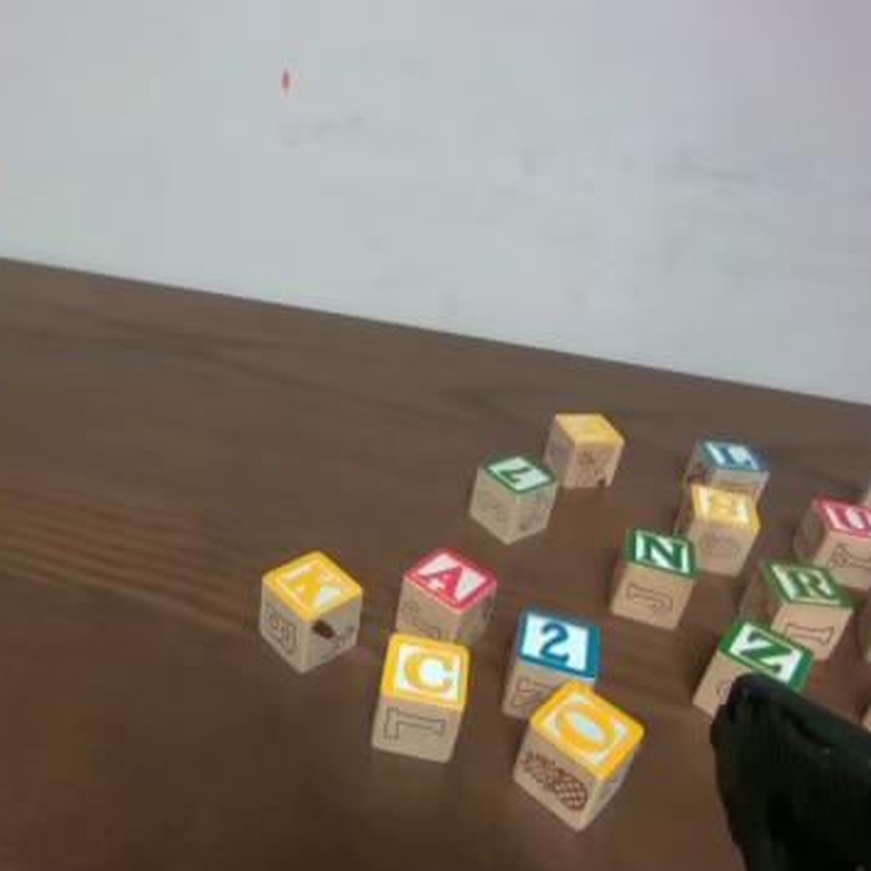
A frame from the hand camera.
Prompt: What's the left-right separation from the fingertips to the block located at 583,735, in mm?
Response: Right by 86 millimetres

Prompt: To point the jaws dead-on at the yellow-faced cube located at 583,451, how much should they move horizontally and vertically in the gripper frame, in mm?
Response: Right by 140 millimetres; down by 123 millimetres

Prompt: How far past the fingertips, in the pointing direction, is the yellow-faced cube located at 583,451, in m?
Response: 0.316 metres

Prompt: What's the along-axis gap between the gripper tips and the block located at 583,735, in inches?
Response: 4.9 inches

